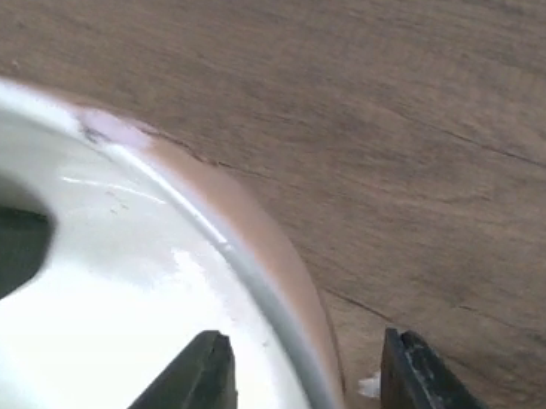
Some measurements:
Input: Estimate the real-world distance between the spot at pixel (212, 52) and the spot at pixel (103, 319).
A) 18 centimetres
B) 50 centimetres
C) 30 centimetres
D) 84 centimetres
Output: A
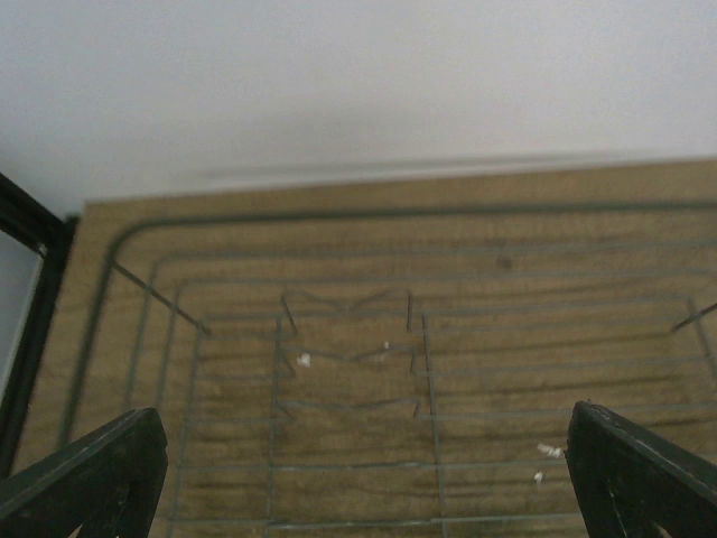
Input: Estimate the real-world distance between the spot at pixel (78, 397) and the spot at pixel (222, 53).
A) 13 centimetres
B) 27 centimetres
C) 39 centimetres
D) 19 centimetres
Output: B
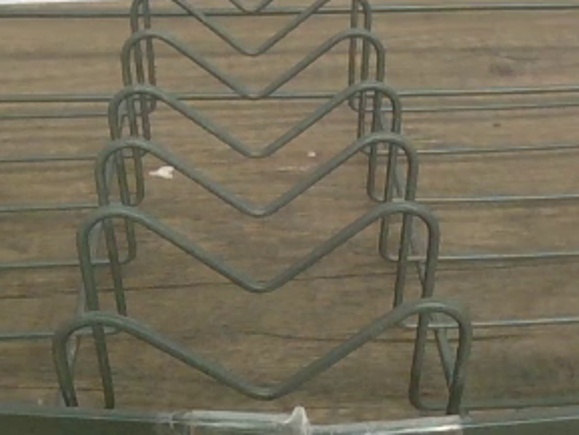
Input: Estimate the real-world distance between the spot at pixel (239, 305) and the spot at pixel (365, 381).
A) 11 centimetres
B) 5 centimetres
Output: B
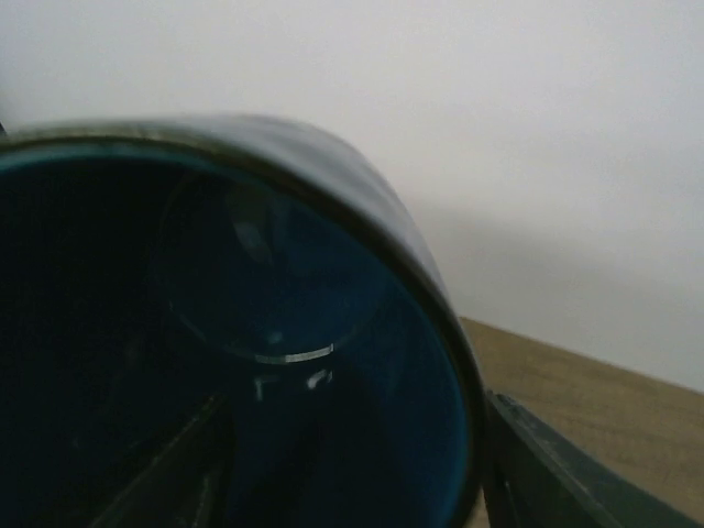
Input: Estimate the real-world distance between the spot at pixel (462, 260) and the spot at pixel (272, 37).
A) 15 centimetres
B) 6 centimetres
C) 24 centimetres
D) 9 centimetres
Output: C
